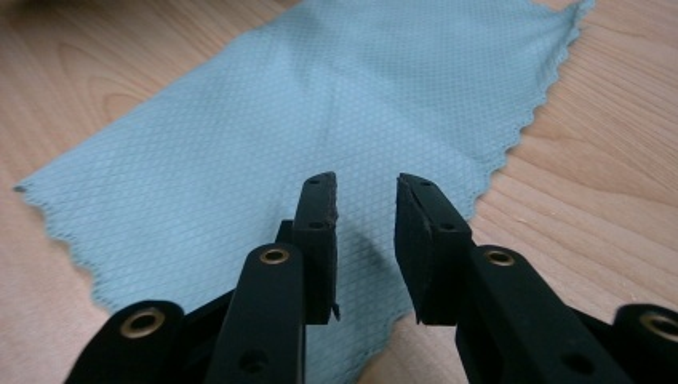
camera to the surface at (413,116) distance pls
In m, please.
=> Approximately 0.149 m
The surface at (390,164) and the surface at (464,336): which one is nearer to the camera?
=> The surface at (464,336)
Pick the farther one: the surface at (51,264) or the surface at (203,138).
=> The surface at (203,138)
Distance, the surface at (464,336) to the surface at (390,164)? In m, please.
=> Approximately 0.077 m
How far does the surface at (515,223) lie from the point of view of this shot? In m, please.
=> Approximately 0.129 m
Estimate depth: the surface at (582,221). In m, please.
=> Approximately 0.130 m
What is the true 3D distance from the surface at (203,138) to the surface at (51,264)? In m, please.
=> Approximately 0.067 m
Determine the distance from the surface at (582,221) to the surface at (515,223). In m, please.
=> Approximately 0.026 m
